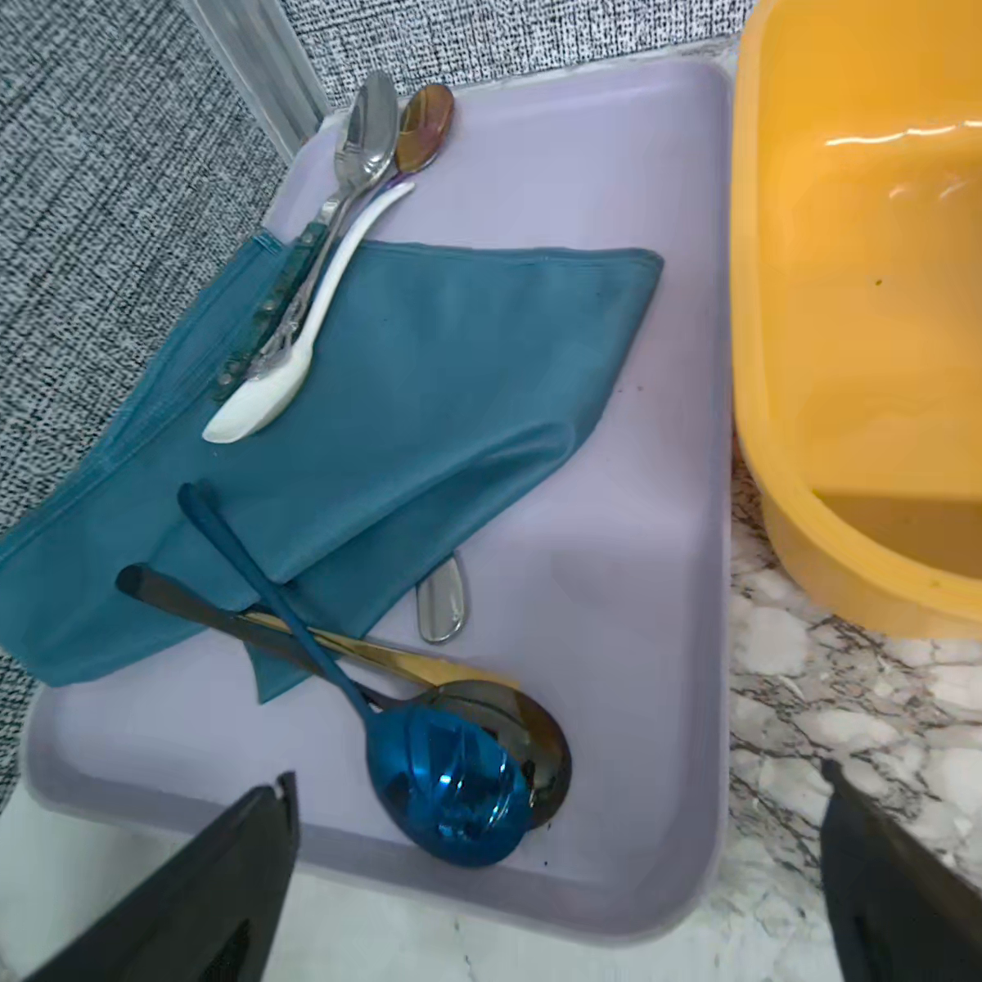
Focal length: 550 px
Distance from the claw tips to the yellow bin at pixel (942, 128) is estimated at thirty centimetres.
